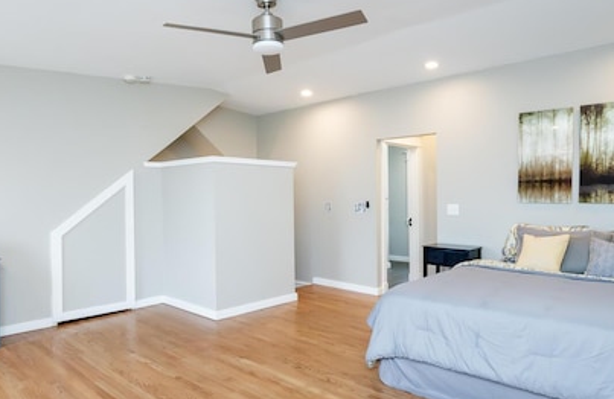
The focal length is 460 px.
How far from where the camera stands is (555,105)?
15.3 ft

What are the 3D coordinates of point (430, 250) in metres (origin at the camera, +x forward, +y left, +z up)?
(5.14, -1.35, -0.56)

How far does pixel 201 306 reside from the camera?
5119 millimetres

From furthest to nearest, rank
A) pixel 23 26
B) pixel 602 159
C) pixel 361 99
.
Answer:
pixel 361 99
pixel 602 159
pixel 23 26

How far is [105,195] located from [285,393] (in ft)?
10.7

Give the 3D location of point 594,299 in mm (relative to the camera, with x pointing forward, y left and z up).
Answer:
(2998, -1815, -631)

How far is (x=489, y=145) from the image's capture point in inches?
202

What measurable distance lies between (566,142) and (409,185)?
8.74 ft

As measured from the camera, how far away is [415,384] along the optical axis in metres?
3.21

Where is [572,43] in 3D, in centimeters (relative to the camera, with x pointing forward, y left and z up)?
(432, -242, 143)

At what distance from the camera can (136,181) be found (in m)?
5.44

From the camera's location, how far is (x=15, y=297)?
4.52 m

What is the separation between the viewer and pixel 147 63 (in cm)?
471

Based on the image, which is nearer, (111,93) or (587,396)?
(587,396)

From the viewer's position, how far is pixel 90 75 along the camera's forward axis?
504 centimetres

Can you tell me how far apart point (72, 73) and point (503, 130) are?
15.5ft

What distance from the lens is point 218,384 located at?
10.9 ft

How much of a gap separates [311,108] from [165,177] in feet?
7.92

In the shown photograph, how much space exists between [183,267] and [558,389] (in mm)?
4003

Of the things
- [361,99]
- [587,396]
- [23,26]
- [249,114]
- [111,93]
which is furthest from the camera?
[249,114]

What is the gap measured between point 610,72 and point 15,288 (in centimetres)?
612

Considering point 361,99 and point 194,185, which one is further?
point 361,99

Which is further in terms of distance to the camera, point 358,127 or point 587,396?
point 358,127
